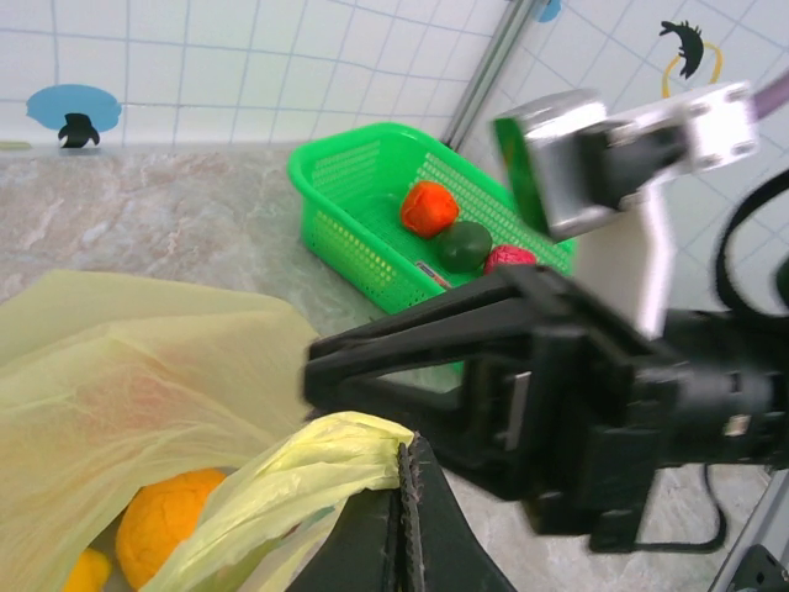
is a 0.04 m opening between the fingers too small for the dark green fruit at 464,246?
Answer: yes
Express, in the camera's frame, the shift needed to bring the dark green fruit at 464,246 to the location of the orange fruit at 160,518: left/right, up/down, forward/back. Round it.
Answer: left 0.22 m, then down 0.19 m, then back 0.33 m
